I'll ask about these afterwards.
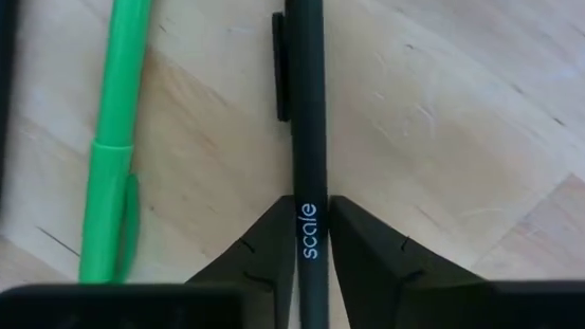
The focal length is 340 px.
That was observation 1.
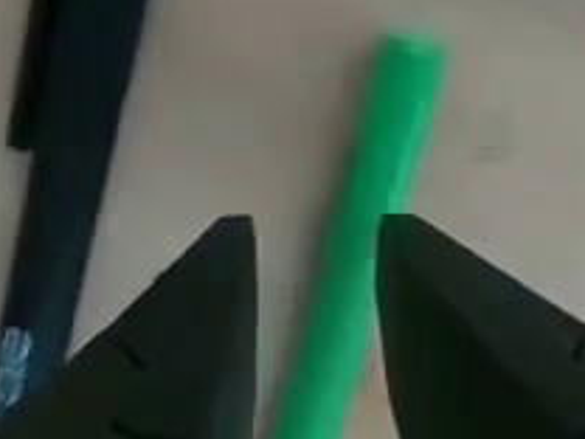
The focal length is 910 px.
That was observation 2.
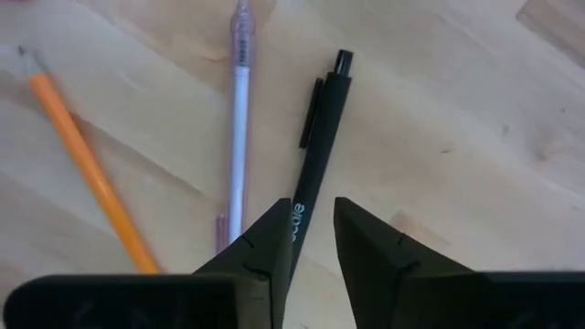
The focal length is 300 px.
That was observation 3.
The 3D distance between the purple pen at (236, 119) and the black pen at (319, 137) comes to 4 centimetres.
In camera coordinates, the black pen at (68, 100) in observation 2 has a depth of 11 centimetres.
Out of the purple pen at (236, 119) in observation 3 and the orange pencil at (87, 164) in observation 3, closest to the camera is the purple pen.
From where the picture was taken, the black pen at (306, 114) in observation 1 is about 9 centimetres away.
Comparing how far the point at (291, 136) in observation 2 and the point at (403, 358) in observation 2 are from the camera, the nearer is the point at (403, 358) in observation 2.
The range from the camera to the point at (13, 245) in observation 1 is 11 centimetres.
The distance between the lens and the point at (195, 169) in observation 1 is 10 centimetres.
